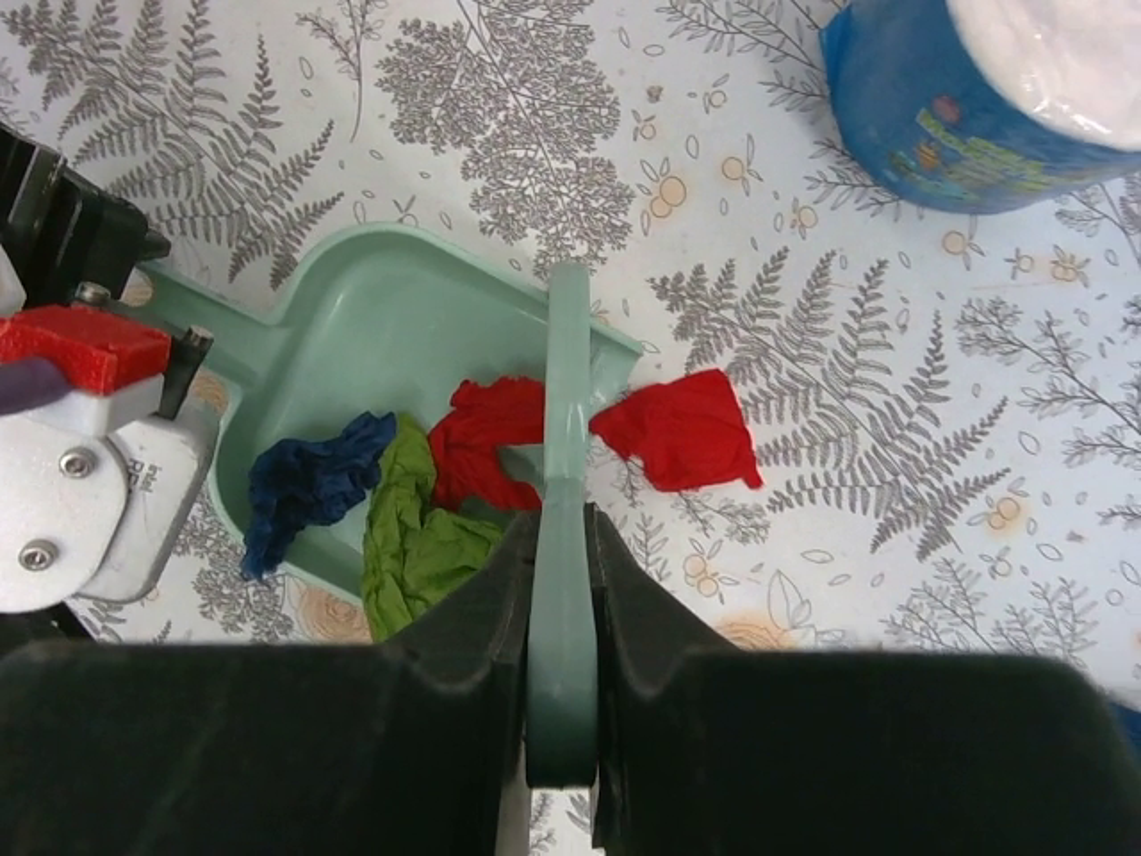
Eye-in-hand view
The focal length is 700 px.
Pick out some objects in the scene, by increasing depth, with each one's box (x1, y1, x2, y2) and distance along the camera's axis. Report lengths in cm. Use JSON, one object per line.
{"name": "red cloth", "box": [0, 305, 171, 396], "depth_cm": 10.7}
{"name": "blue container", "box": [822, 0, 1141, 214], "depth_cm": 20.1}
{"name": "green cloth", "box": [362, 414, 503, 642], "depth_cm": 26.4}
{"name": "dark blue cloth", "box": [241, 412, 398, 580], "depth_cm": 27.0}
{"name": "red cloth", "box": [590, 369, 763, 492], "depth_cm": 27.4}
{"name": "red cloth", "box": [428, 378, 544, 510], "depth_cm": 27.5}
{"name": "green plastic dustpan", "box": [141, 225, 640, 599], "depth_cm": 28.4}

